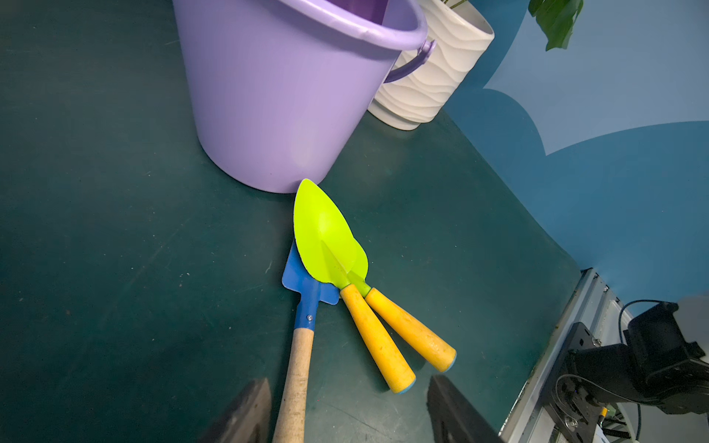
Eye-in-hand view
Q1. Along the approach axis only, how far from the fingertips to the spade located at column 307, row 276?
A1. 0.127 meters

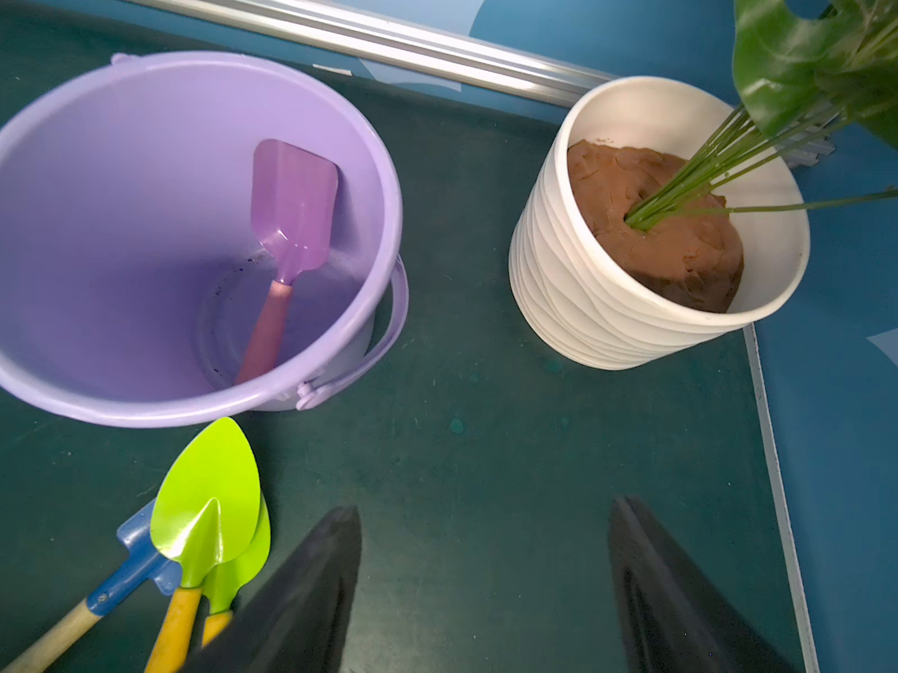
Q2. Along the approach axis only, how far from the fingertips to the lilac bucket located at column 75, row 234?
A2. 0.163 meters

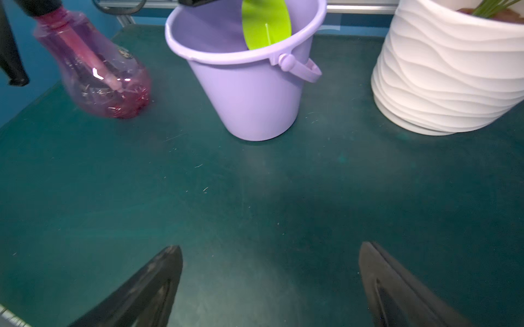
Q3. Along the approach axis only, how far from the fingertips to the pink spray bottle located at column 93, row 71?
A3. 0.292 meters

